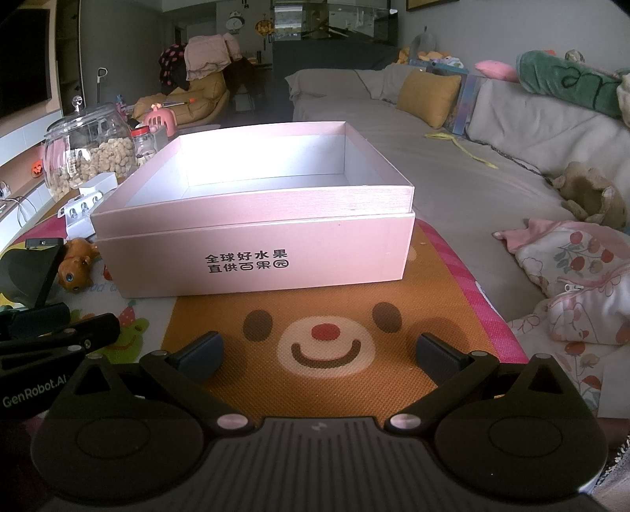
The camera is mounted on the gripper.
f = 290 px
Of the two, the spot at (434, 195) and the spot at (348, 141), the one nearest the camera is the spot at (348, 141).
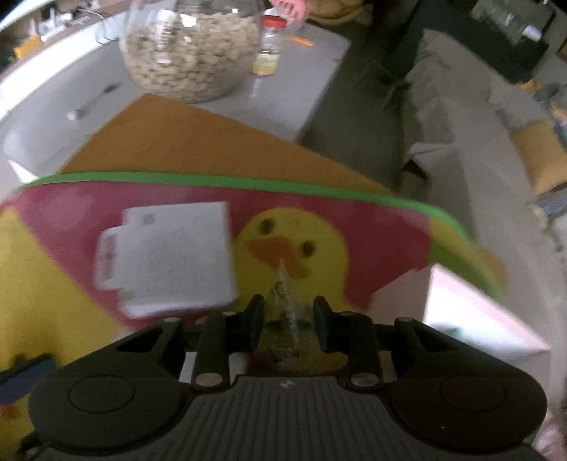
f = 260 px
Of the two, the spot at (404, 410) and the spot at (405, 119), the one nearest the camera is the spot at (404, 410).
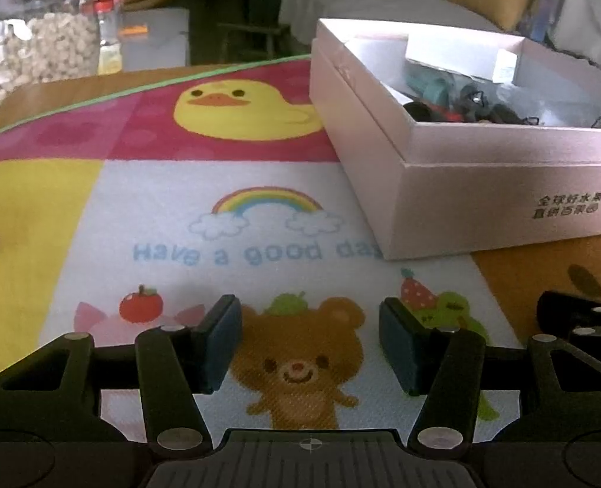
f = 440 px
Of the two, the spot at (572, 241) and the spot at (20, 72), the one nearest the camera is the spot at (572, 241).
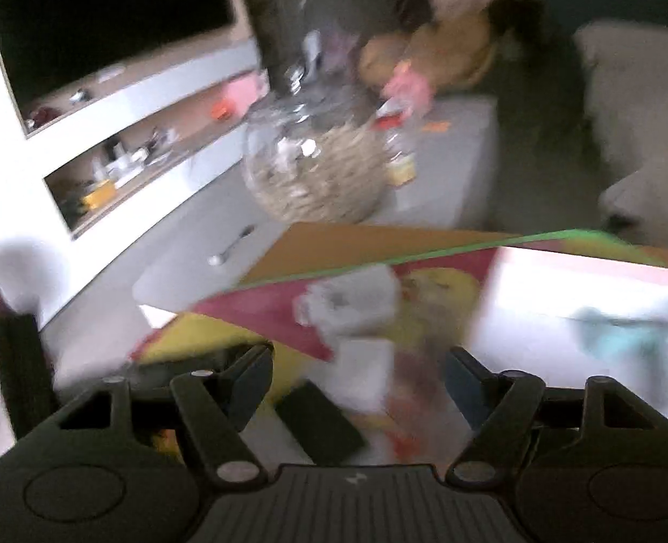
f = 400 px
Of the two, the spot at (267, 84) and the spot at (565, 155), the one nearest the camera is the spot at (565, 155).
